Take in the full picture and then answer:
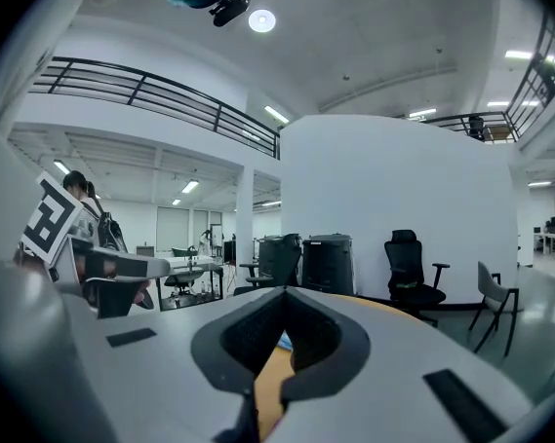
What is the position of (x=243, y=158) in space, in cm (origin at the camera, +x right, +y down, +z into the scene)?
(-63.5, -115.6, 253.0)

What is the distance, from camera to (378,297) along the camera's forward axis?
1.698 m

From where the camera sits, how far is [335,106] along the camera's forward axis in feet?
14.963

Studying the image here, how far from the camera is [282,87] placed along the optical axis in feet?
11.358

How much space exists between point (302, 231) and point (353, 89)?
17.910ft

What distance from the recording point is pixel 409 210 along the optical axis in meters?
1.502

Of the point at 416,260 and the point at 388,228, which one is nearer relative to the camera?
the point at 416,260

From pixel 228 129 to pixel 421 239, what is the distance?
354.6cm

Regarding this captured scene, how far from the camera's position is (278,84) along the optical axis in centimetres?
334.7

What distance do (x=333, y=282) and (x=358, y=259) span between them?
74.6 centimetres

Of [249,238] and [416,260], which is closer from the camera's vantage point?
[416,260]

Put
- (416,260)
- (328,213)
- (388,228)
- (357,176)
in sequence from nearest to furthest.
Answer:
(416,260), (388,228), (357,176), (328,213)

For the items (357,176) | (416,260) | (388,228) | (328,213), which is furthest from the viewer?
(328,213)

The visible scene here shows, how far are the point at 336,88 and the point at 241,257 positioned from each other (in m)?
6.141

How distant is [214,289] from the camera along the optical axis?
237.0 centimetres

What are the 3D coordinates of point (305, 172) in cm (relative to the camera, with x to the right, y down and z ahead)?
(53.6, -93.4, 268.1)

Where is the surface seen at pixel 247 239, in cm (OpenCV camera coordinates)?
(-52.6, 30.6, 253.1)

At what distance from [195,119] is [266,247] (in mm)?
2523

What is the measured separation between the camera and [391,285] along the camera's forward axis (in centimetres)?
131.5

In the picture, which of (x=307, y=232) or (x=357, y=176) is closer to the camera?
(x=357, y=176)

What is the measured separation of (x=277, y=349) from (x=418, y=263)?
6.315ft

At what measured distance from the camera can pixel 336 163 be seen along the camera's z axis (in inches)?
87.99

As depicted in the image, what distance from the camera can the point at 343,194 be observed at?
2.158 m
